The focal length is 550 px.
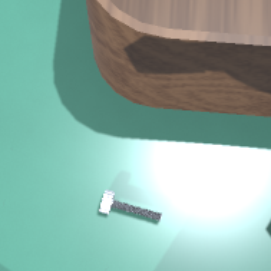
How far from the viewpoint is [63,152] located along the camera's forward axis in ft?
0.804

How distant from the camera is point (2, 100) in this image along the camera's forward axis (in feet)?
0.819

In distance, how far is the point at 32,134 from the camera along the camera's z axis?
0.247m

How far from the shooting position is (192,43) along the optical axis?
173 mm

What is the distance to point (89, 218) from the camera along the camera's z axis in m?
0.239

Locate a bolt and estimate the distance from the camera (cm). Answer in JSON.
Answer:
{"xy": [125, 207], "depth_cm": 23.4}
